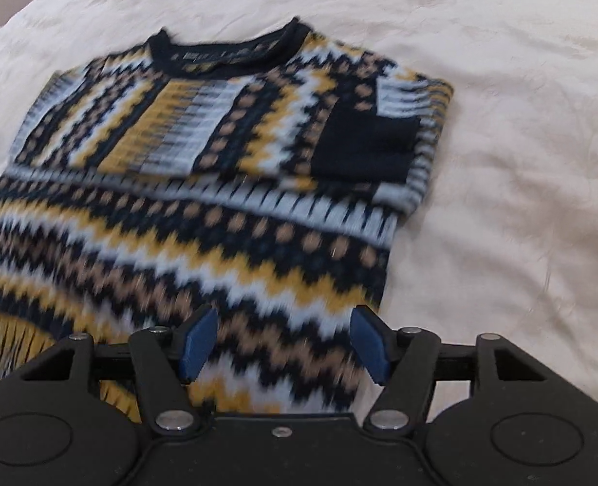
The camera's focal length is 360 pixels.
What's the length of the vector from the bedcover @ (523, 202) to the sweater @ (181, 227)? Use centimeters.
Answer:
23.2
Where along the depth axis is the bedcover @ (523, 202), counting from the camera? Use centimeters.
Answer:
21.6
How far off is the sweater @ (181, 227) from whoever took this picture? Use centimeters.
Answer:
22.7
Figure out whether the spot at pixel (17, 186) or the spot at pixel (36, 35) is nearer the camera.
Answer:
spot at pixel (17, 186)
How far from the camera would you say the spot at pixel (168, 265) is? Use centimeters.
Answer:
20.9
